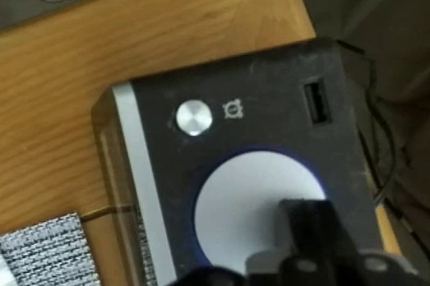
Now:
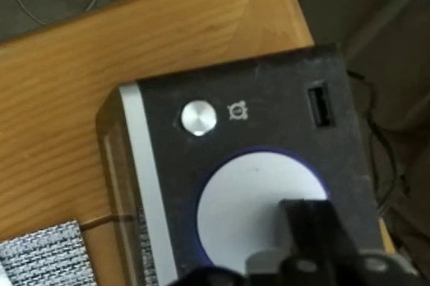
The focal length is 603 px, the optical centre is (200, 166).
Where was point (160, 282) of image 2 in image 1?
[159, 280]
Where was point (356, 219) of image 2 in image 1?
[354, 215]
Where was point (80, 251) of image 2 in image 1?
[81, 242]
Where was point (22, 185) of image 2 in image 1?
[21, 178]
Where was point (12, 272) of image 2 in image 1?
[14, 264]
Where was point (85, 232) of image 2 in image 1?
[86, 224]
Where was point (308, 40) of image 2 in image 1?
[307, 27]
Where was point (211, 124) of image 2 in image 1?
[207, 123]
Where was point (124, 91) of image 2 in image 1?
[117, 91]
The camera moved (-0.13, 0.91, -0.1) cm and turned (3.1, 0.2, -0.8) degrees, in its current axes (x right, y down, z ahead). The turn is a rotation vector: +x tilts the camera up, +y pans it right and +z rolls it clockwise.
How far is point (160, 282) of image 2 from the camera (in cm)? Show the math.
Match in image 1: (159, 280)
Lens distortion: small
Corrected for the turn = (159, 280) rotated by (-3.1, -0.2, 0.8) degrees = (155, 314)
Disparity in y = 314 - 282 = 32 px
Pixels from centre = 314 - 166 = 148 px
Depth = (focal length * move down - pixels from centre * move ahead) / disparity = (603 * 0.91 - 148 * (-0.1)) / 32 = (548.73 - (-14.8)) / 32 = 563.53 / 32 = 17.6 cm
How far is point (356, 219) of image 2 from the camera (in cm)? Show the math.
Match in image 1: (354, 215)
Lens distortion: small
Corrected for the turn = (354, 215) rotated by (-3.1, -0.2, 0.8) degrees = (352, 250)
Disparity in y = 250 - 219 = 31 px
Pixels from centre = 250 - 166 = 84 px
Depth = (focal length * move down - pixels from centre * move ahead) / disparity = (603 * 0.91 - 84 * (-0.1)) / 31 = (548.73 - (-8.4)) / 31 = 557.13 / 31 = 18.0 cm
